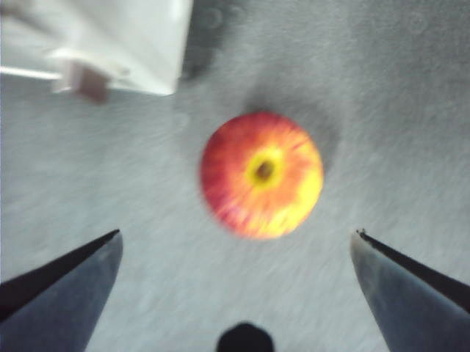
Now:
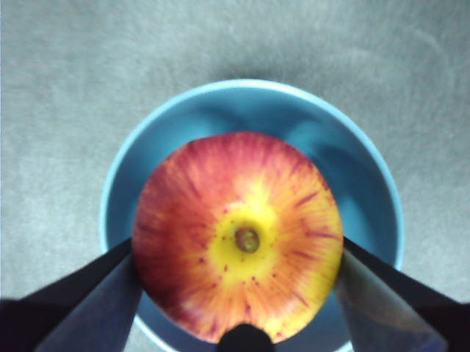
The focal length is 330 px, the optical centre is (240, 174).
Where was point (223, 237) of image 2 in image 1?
moved
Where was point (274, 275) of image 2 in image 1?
moved
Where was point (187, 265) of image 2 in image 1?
moved
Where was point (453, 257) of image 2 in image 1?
out of view
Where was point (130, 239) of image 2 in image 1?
on the gripper
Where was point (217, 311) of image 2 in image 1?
moved
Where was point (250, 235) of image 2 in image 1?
moved
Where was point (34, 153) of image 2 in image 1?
out of view
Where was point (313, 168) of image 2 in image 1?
moved
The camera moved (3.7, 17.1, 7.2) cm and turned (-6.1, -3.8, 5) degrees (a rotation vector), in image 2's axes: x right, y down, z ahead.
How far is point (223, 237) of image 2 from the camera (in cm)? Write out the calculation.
Same point in image 1: it moved, so can't triangulate
Estimated depth ≈ 9.4 cm
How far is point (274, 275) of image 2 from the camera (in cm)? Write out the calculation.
Same point in image 1: it moved, so can't triangulate
Estimated depth ≈ 9.4 cm
